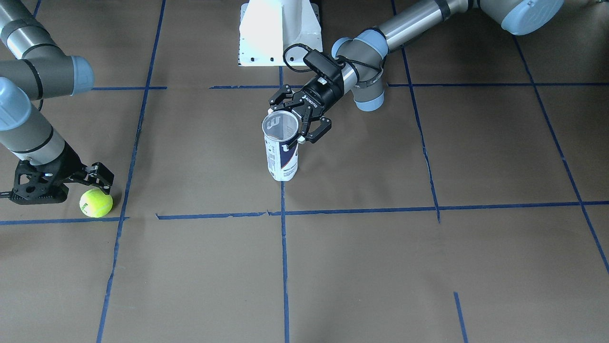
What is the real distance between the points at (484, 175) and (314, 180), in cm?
46.9
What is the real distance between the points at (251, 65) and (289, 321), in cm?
73.2
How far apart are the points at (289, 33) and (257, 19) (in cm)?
10.7
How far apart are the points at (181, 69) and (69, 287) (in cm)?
65.4
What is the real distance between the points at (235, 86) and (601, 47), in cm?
124.5
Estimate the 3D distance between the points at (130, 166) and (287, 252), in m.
0.475
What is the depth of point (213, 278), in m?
0.761
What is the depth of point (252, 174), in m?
0.876
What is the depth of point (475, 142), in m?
0.942
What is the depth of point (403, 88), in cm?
101.4
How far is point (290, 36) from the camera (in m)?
1.026
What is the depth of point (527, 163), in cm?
92.4
